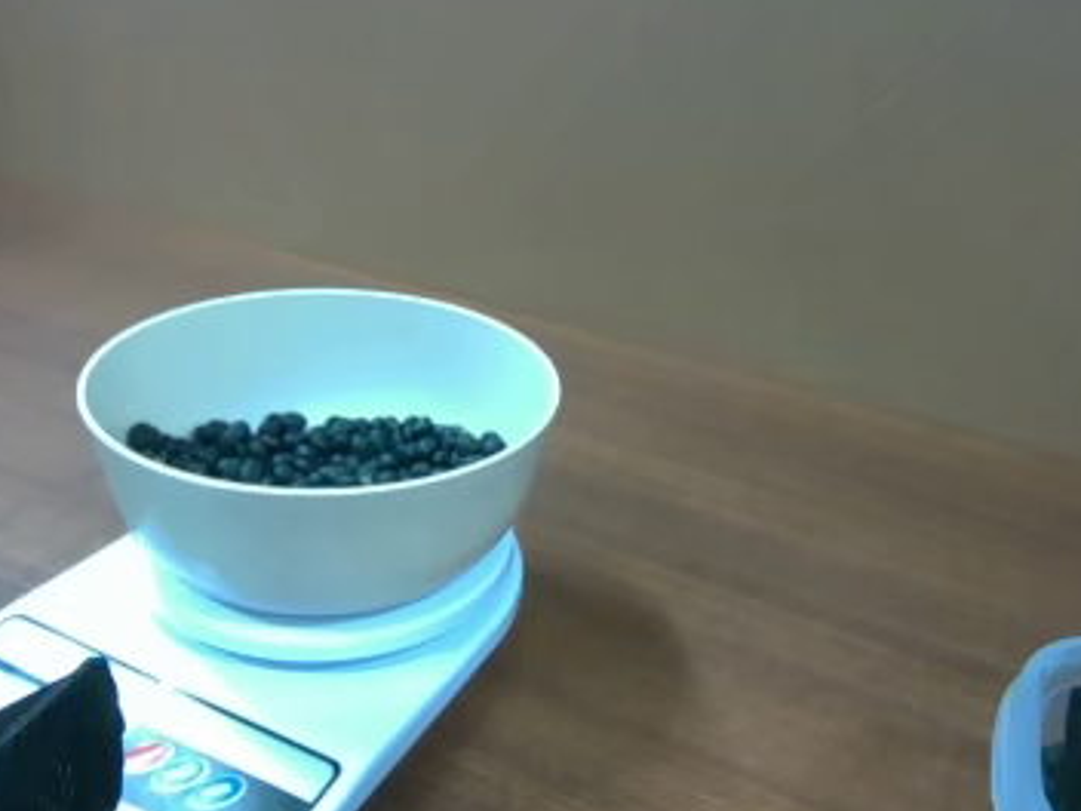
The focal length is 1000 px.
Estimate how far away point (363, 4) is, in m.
0.68
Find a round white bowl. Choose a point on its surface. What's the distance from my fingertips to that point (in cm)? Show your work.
Where the fingertips would meet: at (605, 729), depth: about 9.5 cm
Round white bowl: at (320, 351), depth: about 43.4 cm
Ahead = object depth - fingertip depth = 43.4 - 9.5 = 33.9 cm
Right of the fingertips: about -12.5 cm
Down from the fingertips: about -4.0 cm
Distance = sqrt(ahead^2 + right^2 + down^2) = sqrt(33.9^2 + (-12.5)^2 + (-4.0)^2) = 36.4 cm
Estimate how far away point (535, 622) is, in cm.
40.5
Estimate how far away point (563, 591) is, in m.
0.43
